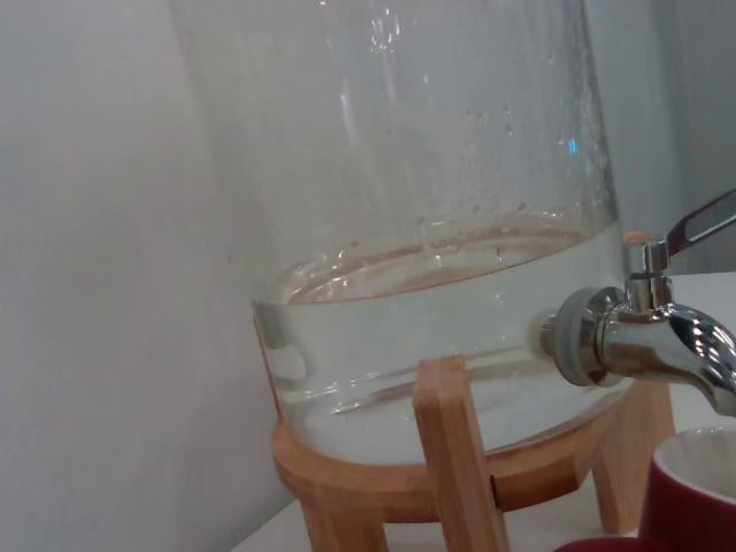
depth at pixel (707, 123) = 1.063 meters
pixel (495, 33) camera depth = 0.219 meters
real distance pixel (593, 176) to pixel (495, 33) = 0.059 meters
